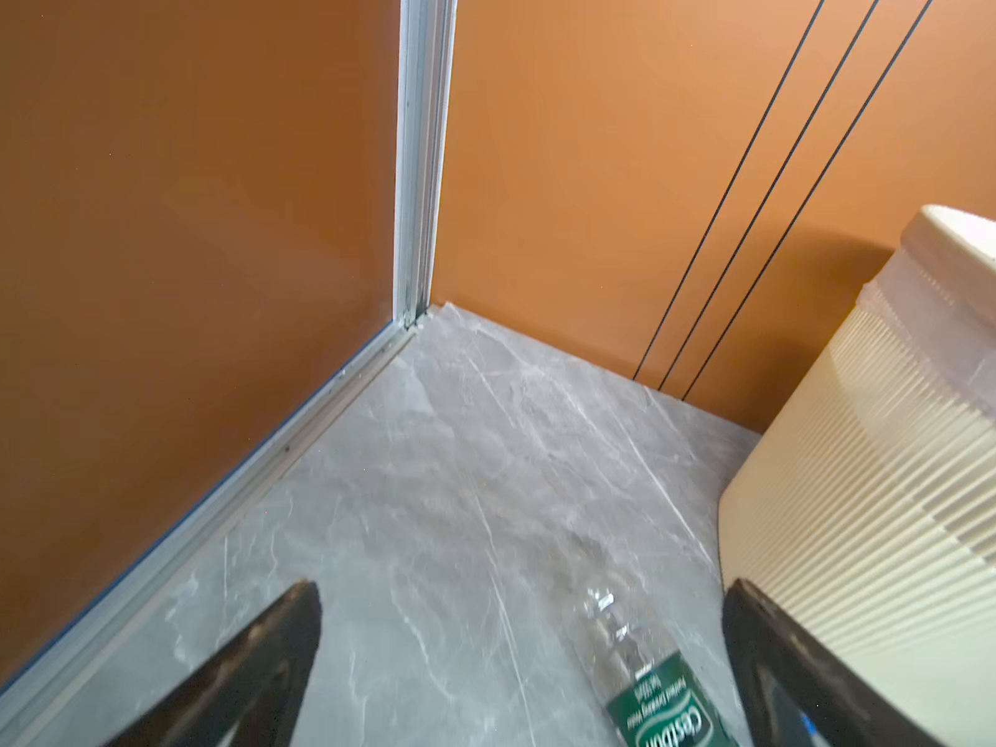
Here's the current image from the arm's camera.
Q1. When adding a border on one side to centre the cream slatted bin at (930, 499), which side gets the border, right or left?
A1. right

Q2. If the gripper moves left in the camera's view, relative to the green bottle at (647, 688) is it heading away from it or toward it?
A2. away from it

